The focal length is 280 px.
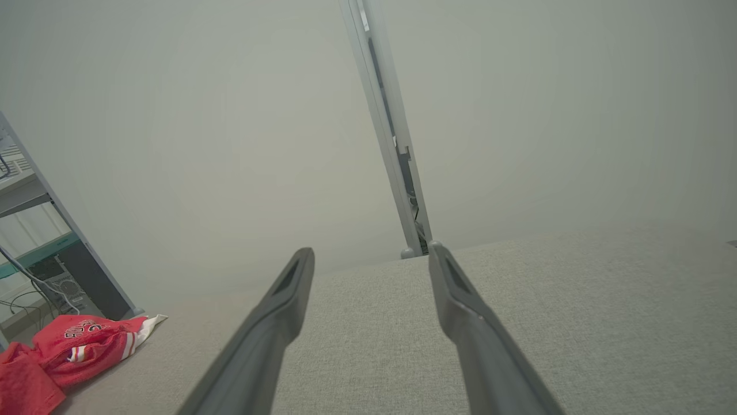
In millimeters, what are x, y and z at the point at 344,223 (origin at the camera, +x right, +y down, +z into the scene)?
(-60, 48, 766)

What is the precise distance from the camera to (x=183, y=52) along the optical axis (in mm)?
636

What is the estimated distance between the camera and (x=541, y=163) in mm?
657

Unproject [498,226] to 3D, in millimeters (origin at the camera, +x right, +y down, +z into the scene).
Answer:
(343, 54, 734)

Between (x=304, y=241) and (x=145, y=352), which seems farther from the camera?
(x=304, y=241)

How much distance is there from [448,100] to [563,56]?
0.788ft

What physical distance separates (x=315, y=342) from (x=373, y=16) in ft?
1.986

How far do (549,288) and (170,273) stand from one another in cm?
100.6

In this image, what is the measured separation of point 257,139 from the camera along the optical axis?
0.701 m

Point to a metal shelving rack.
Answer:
(68, 218)

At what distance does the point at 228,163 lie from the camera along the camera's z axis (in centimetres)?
73.0

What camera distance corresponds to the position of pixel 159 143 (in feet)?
2.375

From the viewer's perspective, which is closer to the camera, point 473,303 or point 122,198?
point 473,303

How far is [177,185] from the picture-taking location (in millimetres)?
766

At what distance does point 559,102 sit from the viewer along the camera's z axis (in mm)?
600

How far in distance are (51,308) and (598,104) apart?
77.72 inches

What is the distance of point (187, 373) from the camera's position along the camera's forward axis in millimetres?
348

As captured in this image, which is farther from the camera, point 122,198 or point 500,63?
point 122,198
